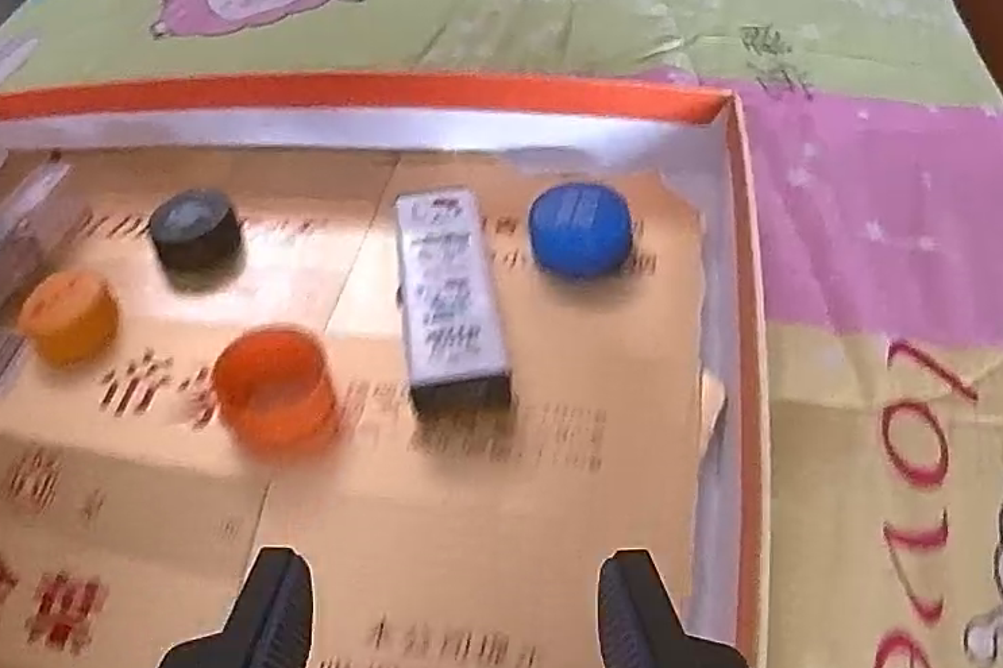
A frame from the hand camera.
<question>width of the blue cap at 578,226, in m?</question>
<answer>About 0.030 metres.</answer>
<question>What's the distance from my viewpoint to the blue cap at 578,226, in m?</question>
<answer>The blue cap at 578,226 sits about 0.230 metres away.</answer>
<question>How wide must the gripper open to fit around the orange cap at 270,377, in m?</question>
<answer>That'd be about 0.029 metres.</answer>
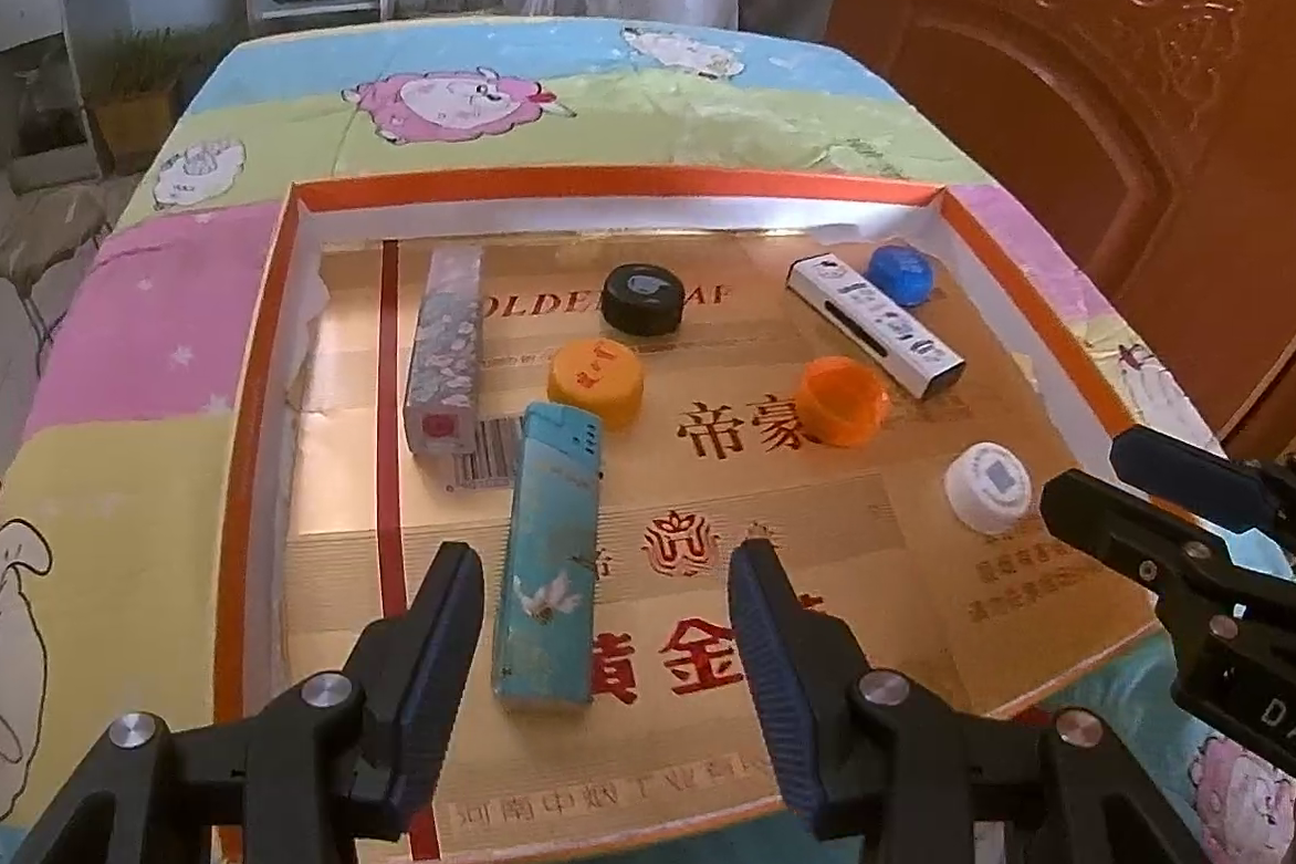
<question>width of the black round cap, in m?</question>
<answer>About 0.029 metres.</answer>
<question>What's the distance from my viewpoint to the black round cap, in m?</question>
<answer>The black round cap sits about 0.236 metres away.</answer>
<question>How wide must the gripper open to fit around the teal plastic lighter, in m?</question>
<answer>That'd be about 0.021 metres.</answer>
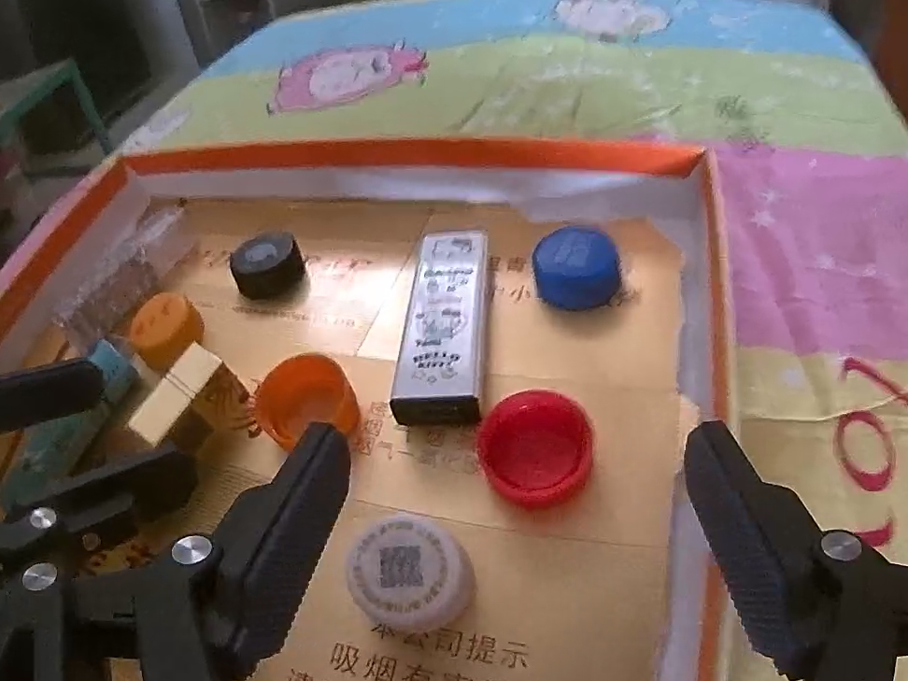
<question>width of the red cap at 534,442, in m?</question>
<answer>About 0.030 metres.</answer>
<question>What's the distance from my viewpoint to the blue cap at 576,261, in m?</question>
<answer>The blue cap at 576,261 sits about 0.187 metres away.</answer>
